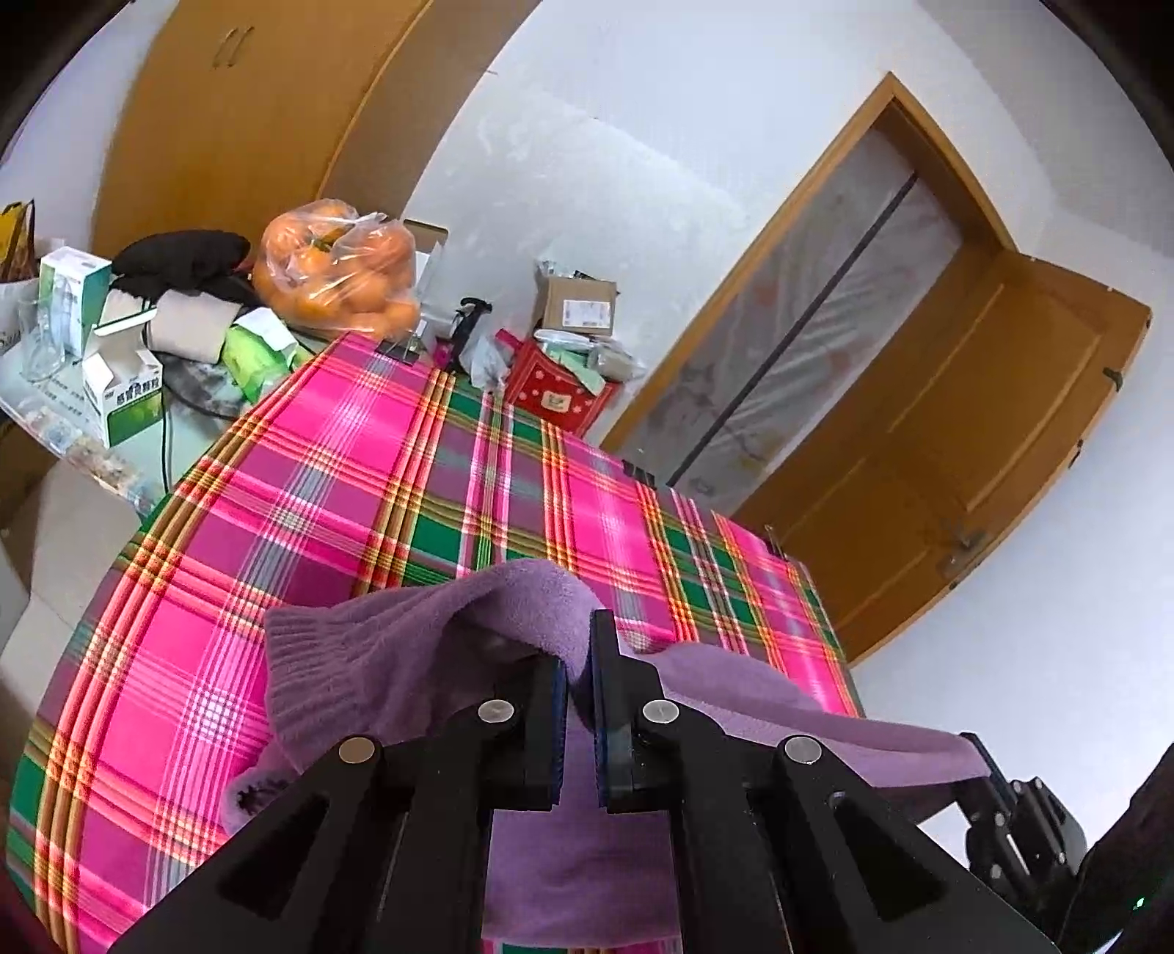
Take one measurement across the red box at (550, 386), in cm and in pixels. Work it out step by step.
Actual size ~ 27.2 cm
Opposite edges: (512, 366), (599, 412)
Size in pixels = sqrt((599 - 512)**2 + (412 - 366)**2) = 98 px
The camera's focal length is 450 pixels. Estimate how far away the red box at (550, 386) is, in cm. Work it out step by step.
Depth = focal length * actual size / size in pixels = 450 * 27.2 / 98 = 124.9 cm
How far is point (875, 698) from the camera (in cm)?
120.9
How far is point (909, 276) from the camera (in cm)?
135.9
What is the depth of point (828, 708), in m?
0.447
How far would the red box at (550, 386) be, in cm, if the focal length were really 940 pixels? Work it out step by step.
Depth = focal length * actual size / size in pixels = 940 * 27.2 / 98 = 260.9 cm
